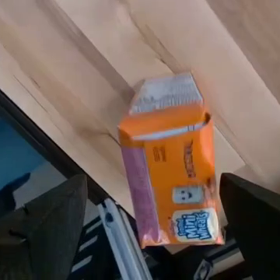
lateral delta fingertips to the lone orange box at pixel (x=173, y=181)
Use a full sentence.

The side-to-side move that centers the gripper on the lone orange box at pixel (x=173, y=181) is 0.8 cm to the right.

